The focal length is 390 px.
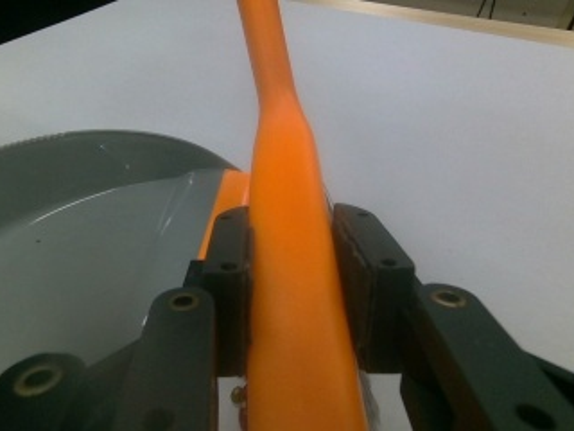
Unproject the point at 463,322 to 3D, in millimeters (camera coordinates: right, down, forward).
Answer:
(28, 17, 64)

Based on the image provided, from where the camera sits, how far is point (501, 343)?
0.06 m

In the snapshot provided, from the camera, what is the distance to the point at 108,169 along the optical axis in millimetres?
210

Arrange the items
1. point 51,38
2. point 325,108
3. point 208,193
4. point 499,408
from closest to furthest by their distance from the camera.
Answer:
1. point 499,408
2. point 208,193
3. point 325,108
4. point 51,38

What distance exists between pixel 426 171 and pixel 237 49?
0.701 ft

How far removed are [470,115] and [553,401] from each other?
0.24 m

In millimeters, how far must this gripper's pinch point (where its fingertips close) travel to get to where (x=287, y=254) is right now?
20

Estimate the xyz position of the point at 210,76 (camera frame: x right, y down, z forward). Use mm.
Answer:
(-61, -112, 309)

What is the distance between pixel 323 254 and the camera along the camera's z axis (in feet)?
0.31

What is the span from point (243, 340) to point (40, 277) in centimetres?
13.9

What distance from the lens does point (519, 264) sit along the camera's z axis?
17.5 centimetres

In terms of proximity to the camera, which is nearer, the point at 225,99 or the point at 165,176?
the point at 165,176

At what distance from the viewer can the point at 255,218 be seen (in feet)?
0.36

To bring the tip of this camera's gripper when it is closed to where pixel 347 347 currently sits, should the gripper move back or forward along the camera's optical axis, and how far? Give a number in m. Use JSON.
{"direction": "back", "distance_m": 0.035}

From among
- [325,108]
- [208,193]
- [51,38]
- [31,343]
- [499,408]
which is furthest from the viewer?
[51,38]

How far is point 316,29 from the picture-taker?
0.37 m

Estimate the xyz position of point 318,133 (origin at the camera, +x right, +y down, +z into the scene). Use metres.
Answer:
(0.019, -0.052, 0.248)

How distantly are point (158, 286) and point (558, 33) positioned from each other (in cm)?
44.2

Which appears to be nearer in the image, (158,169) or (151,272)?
(151,272)

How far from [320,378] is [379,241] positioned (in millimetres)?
32

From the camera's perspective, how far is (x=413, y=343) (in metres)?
0.07

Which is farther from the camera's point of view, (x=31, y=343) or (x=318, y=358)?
(x=31, y=343)

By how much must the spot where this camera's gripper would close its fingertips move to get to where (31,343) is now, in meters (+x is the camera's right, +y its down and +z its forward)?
(-0.101, 0.045, 0.034)

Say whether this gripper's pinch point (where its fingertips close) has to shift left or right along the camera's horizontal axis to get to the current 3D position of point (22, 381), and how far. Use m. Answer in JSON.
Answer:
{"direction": "left", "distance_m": 0.037}

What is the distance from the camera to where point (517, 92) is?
0.918 ft

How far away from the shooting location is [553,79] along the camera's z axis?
29.1 centimetres

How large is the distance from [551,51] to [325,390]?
0.36 meters
